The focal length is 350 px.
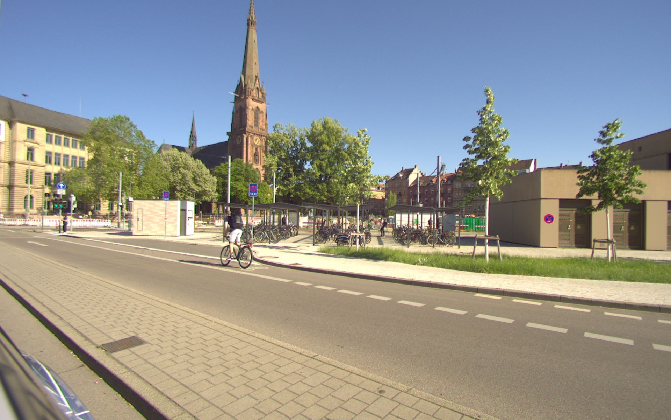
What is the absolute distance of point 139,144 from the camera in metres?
70.7

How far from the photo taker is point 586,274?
993 cm

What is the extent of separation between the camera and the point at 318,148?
67.4 meters

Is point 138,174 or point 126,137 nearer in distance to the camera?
point 126,137

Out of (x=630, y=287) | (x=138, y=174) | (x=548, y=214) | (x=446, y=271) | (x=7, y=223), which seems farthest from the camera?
(x=138, y=174)

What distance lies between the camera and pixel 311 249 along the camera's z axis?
65.3 feet

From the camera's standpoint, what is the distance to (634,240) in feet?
66.8

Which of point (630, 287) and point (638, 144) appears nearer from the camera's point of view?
point (630, 287)

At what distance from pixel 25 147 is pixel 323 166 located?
58977 mm

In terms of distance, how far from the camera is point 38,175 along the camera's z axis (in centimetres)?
7103

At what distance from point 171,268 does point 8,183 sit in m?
81.3

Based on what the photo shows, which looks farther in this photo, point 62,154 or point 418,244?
point 62,154

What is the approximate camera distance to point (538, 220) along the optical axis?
2085 cm

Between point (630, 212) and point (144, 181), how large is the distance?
72.2 m

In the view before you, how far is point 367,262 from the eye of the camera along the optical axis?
12.9m

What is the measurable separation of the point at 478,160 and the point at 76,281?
11.8 meters

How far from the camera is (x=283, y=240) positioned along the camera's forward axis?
24744 millimetres

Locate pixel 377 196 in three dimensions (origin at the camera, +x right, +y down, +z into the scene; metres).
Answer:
(2.30, -0.55, 16.83)

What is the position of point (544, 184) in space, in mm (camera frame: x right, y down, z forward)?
(12662, -1382, 20607)

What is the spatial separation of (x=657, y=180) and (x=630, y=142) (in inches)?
283

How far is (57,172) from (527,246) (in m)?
89.8

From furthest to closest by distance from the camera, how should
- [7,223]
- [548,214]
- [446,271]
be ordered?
[7,223] → [548,214] → [446,271]

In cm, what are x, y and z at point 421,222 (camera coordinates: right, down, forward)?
(1368, 204, 5198)
